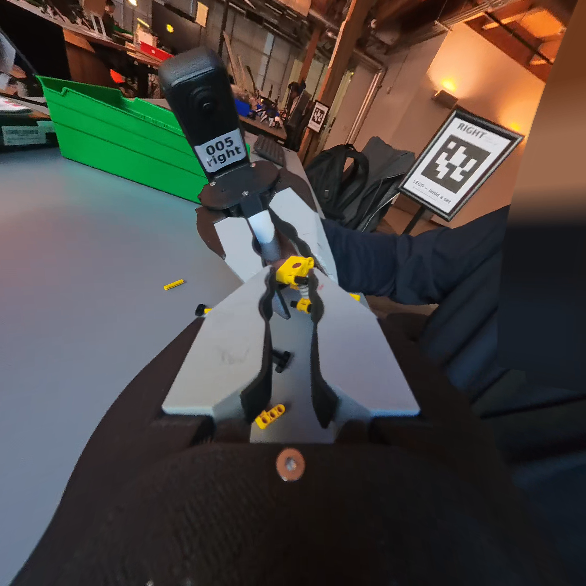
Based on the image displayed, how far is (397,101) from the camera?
187.18 inches

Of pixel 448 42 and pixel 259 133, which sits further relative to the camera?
pixel 448 42

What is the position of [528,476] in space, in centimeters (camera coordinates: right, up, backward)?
(21.3, -16.7, -22.3)

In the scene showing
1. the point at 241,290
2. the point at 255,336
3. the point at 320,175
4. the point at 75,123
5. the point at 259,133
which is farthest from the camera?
the point at 259,133

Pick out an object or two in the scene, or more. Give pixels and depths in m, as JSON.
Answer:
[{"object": "yellow axle", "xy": [174, 284], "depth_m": 0.271}, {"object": "black pin", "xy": [282, 359], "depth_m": 0.238}, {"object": "yellow L-beam", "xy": [269, 418], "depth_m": 0.192}, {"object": "green bin", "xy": [120, 139], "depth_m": 0.387}, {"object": "grey table", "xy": [79, 285], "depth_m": 0.230}]

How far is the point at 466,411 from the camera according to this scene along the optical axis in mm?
63

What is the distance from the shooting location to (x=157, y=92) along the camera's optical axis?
153.56 inches

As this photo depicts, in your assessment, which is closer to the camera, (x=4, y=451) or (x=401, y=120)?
(x=4, y=451)

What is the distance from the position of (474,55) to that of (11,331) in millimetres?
6302

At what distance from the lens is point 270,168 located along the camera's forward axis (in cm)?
21.7

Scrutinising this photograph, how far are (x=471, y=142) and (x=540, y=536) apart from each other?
1045 millimetres

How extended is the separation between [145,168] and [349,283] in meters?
0.391

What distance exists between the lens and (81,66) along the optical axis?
2.514 metres

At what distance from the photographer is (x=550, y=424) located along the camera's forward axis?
22.6cm

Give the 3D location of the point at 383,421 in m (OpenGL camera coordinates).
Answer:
(0.023, -0.032, -0.062)

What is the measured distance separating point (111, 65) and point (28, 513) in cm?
436.6

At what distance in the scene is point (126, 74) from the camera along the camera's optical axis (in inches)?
125.02

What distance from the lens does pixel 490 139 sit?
0.817 meters
